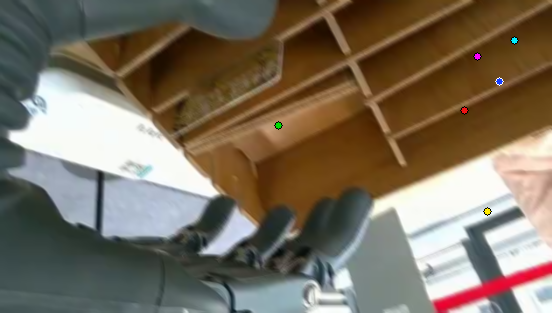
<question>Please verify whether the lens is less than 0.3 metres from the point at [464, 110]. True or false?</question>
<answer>true</answer>
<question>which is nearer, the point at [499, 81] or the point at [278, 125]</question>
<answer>the point at [499, 81]</answer>
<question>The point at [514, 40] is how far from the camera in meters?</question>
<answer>0.191 metres</answer>
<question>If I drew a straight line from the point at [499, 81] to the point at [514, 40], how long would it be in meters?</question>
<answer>0.023 metres</answer>
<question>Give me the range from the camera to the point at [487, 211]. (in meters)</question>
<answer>3.070 metres</answer>
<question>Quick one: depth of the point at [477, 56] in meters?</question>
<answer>0.197 metres</answer>
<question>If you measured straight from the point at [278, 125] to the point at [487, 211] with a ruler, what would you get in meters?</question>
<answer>3.350 metres</answer>
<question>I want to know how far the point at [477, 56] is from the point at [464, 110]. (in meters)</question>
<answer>0.032 metres</answer>
